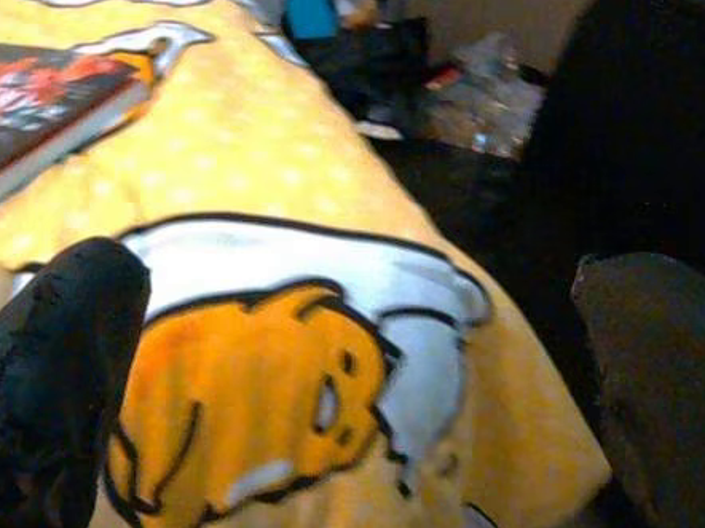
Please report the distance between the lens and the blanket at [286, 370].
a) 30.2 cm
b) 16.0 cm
a
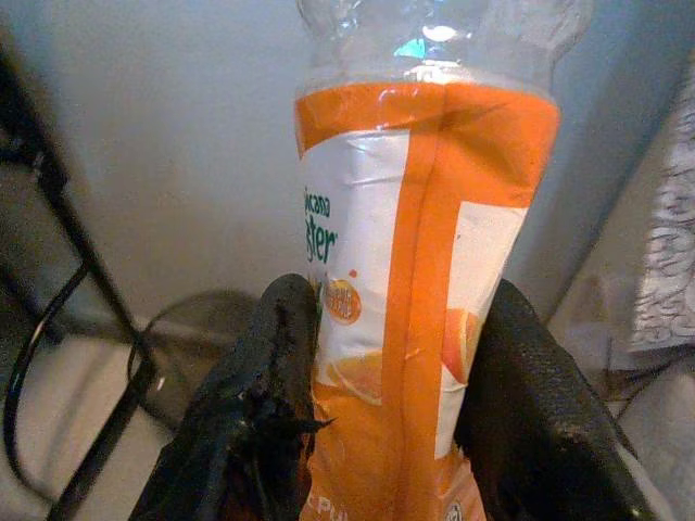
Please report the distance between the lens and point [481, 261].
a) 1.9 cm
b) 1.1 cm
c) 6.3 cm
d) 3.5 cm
c
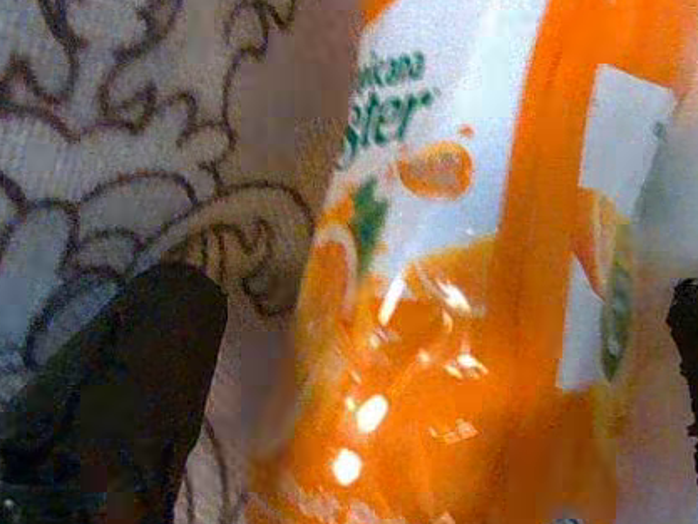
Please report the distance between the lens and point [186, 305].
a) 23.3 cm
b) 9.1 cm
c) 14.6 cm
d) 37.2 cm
b
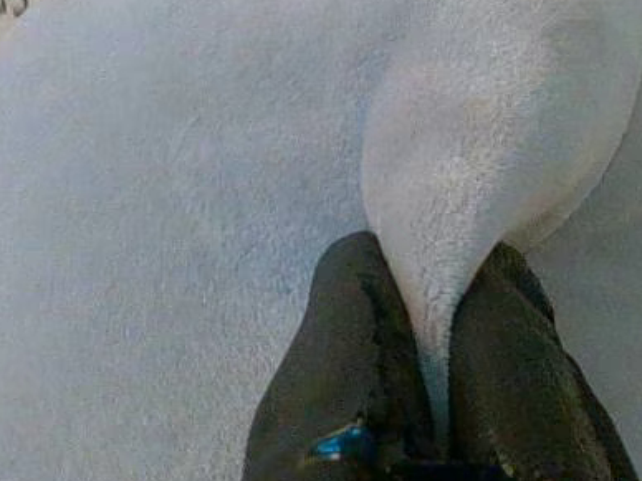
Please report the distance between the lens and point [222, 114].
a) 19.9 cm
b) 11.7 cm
b
